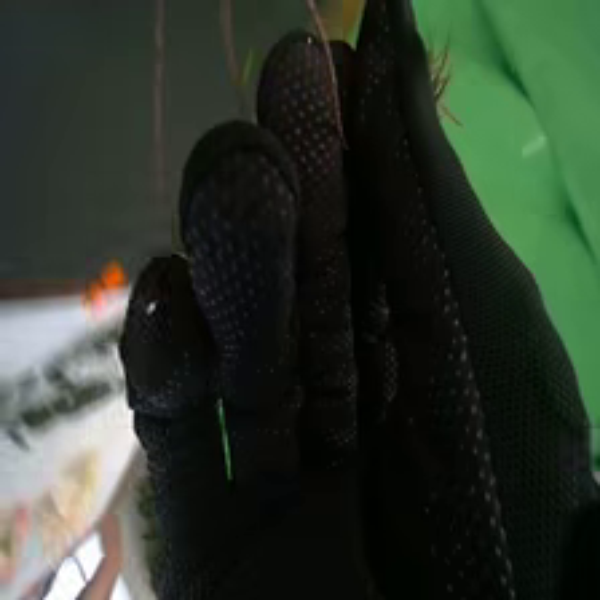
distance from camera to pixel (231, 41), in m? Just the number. 0.211
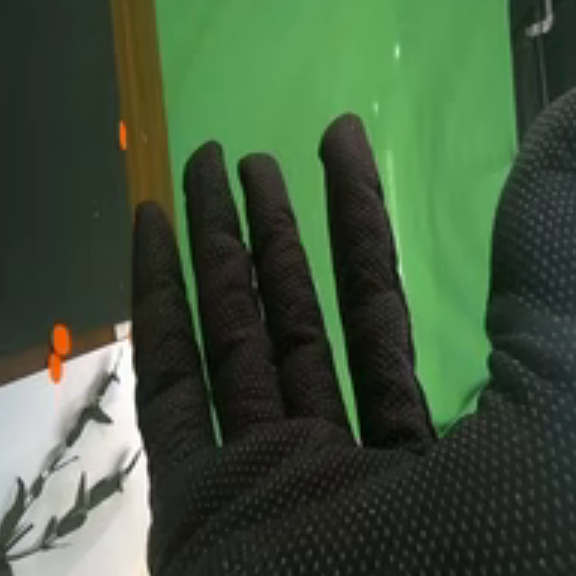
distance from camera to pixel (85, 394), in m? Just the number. 0.290
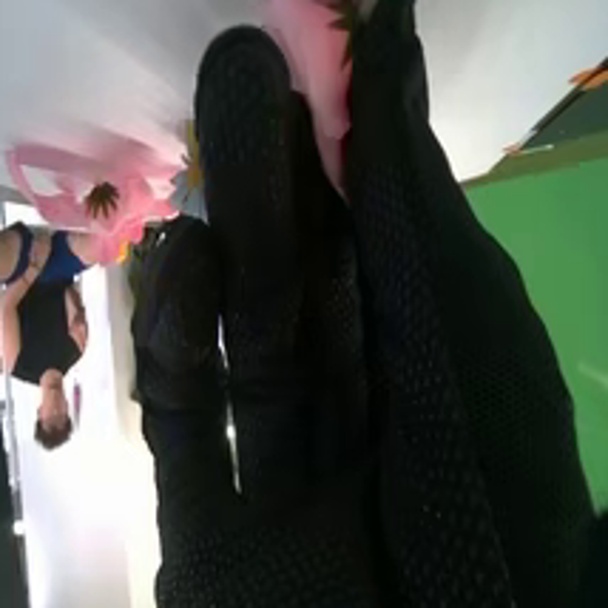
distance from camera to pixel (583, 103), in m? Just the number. 0.195
